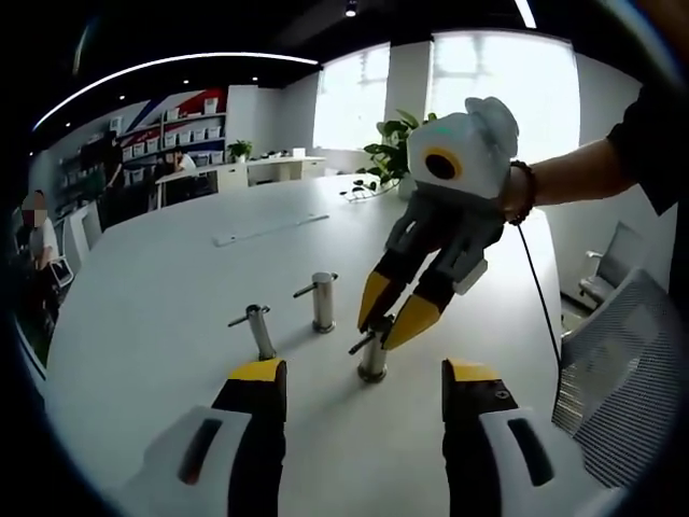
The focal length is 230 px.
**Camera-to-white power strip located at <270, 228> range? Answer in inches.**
Approx. 19.3 inches

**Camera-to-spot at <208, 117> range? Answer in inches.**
Approx. 137.4 inches

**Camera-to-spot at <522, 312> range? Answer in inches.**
Approx. 11.1 inches

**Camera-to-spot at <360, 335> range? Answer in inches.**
Approx. 9.5 inches

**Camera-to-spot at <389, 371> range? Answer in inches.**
Approx. 7.9 inches

